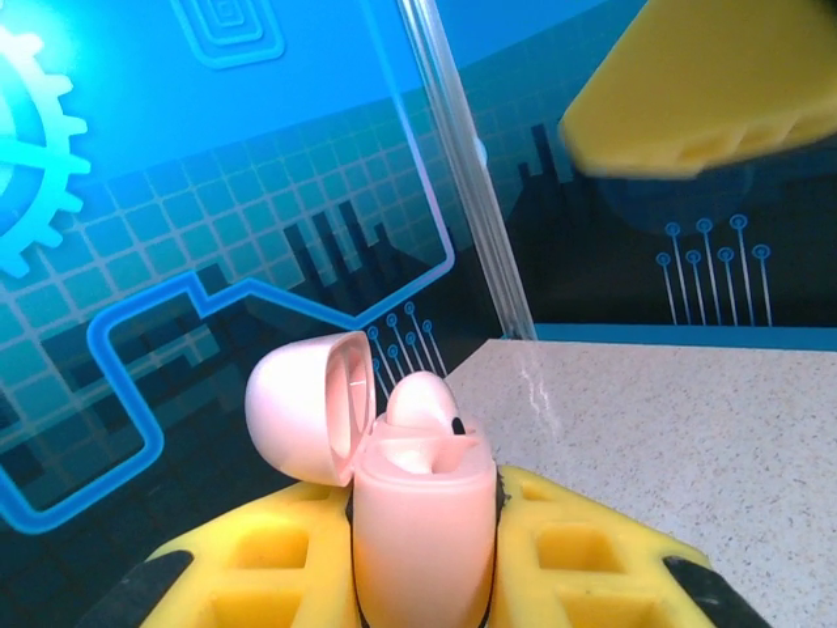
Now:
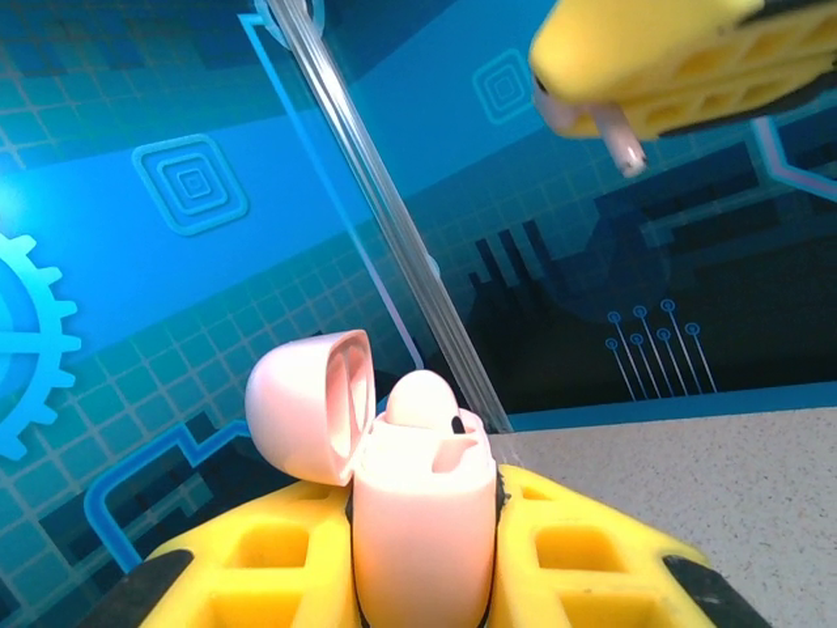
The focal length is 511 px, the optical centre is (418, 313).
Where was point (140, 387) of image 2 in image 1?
[151, 226]
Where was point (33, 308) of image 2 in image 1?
[38, 118]
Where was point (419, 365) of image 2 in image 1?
[449, 258]
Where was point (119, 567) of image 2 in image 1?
[120, 401]
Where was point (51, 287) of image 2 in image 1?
[60, 98]
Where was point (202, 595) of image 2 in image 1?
on the gripper
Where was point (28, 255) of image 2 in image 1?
[34, 57]
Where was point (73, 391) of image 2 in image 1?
[80, 217]
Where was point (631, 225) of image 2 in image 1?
hidden
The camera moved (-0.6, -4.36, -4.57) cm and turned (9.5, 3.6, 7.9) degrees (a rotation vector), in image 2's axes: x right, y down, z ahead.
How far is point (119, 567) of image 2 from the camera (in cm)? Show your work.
In image 1: (120, 401)
Lens distortion: small
With the camera's turn undone = (120, 401) rotated by (-9.5, -3.6, -7.9) degrees = (81, 544)
Parallax in x = 81 − 119 = -38 px
Pixels from centre = 81 − 418 = -337 px
Depth = (focal length × move right − pixels from centre × move ahead) / parallax = (511 × (-0.6) − (-337) × (-4.57)) / (-38) = (-306.6 − 1540.09) / (-38) = -1846.69 / (-38) = 48.6 cm
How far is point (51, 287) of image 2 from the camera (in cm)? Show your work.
In image 1: (60, 98)
Lens distortion: small
With the camera's turn undone = (60, 98) rotated by (-9.5, -3.6, -7.9) degrees = (8, 236)
Parallax in y = 236 − 287 = -51 px
Pixels from centre = 236 − 313 = -77 px
Depth = (focal length × move down − pixels from centre × move ahead) / parallax = (511 × (-4.36) − (-77) × (-4.57)) / (-51) = (-2227.96 − 351.89) / (-51) = -2579.85 / (-51) = 50.6 cm
